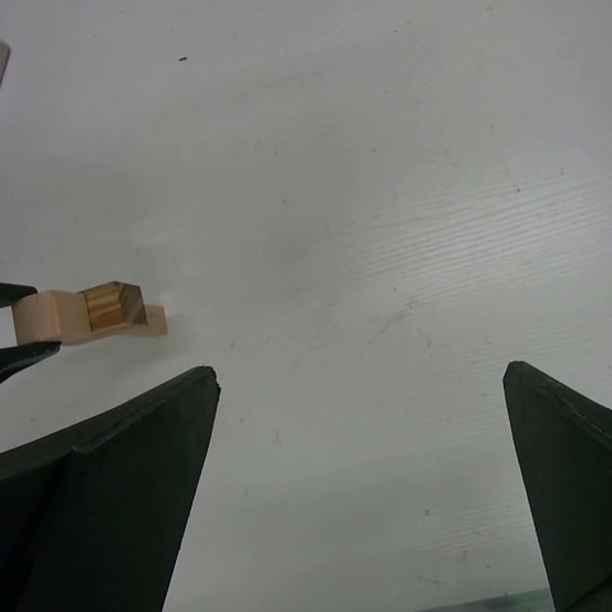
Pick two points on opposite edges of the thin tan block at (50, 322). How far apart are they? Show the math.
True size ~ 3.0 cm
Opposite edges: (50, 291), (51, 340)
Size in pixels = sqrt((51 - 50)**2 + (340 - 291)**2) = 49 px
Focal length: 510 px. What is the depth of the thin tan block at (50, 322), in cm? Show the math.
Distance = focal length * true size / size in pixels = 510 * 3.0 / 49 = 31.2 cm
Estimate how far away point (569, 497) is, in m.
0.099
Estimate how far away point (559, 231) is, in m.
0.404
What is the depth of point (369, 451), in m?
0.408
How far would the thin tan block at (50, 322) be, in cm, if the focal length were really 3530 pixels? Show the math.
Distance = focal length * true size / size in pixels = 3530 * 3.0 / 49 = 216.1 cm
